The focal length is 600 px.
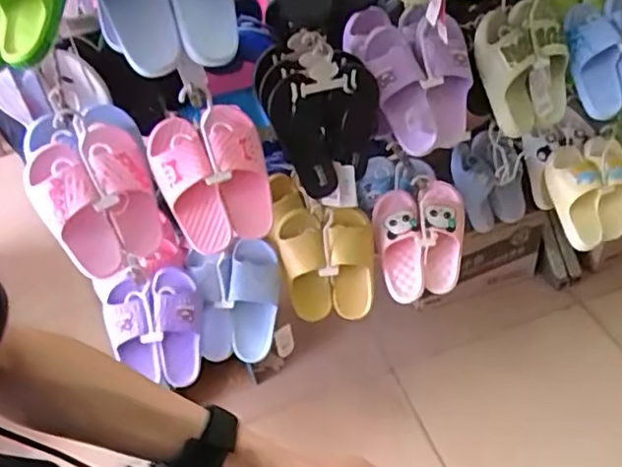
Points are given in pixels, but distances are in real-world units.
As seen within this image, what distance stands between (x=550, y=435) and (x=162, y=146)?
1185 mm

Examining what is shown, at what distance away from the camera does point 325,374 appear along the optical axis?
5.551 feet

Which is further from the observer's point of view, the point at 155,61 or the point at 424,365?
the point at 424,365

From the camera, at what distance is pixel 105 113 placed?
3.622 feet

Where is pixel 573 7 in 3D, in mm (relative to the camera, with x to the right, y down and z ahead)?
(543, -468, 1247)

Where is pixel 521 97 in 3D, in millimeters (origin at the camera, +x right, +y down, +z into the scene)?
(412, -268, 1182)

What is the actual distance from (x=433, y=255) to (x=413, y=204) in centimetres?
11.9

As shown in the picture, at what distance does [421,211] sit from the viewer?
1.277m

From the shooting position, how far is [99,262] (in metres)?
0.988

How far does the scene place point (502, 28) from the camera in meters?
1.167

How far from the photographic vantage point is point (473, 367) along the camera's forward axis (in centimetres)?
165.4

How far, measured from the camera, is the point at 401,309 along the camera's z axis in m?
1.761

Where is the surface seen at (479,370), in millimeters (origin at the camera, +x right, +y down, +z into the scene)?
(462, 375, 1647)

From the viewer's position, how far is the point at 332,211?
1214 millimetres

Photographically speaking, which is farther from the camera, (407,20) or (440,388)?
(440,388)

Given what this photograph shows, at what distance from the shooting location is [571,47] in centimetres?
114.3

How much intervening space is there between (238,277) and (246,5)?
1.839ft

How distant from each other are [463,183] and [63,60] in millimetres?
883

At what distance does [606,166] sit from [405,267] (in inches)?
21.59

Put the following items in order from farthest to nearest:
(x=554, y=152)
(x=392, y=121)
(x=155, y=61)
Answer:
(x=554, y=152)
(x=392, y=121)
(x=155, y=61)

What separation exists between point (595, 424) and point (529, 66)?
3.006 ft

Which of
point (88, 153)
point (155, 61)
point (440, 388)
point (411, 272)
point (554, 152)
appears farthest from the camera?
point (440, 388)

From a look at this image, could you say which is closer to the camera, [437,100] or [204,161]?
[204,161]
